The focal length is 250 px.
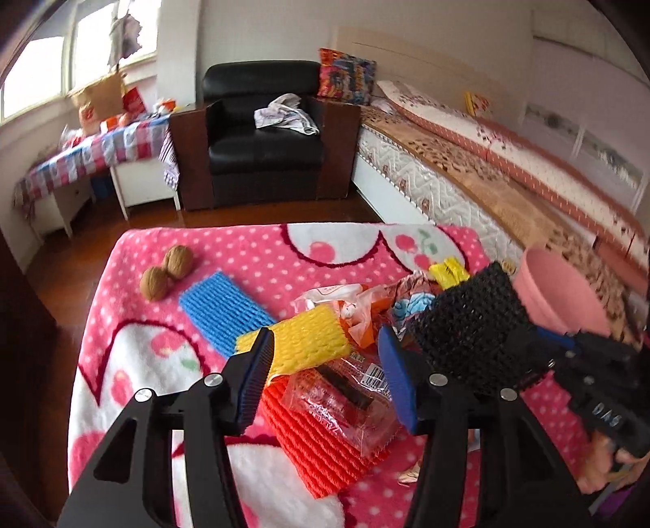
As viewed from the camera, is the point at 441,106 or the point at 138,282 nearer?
the point at 138,282

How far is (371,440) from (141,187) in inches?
57.51

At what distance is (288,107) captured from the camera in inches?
44.92

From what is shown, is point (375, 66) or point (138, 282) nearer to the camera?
point (138, 282)

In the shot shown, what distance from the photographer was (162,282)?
20.9cm

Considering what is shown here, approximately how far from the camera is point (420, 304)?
0.643 feet

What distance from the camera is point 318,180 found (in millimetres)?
1259

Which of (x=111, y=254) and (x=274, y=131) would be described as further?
(x=274, y=131)

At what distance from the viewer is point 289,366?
14.5 centimetres

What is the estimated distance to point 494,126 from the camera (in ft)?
4.537

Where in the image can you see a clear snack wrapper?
(344,401)

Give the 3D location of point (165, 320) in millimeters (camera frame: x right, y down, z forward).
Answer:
(-154, 50, 200)

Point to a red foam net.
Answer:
[317,442]

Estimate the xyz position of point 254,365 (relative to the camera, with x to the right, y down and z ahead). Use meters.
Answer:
(-0.027, 0.037, 0.088)

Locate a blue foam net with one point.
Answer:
[223,313]

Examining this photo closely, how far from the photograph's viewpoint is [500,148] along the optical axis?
2.163ft

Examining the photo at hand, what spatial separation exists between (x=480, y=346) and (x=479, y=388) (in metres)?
0.029

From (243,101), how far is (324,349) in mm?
1584

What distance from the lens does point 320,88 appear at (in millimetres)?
1257

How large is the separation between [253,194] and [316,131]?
17.91 inches

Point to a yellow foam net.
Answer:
[301, 345]
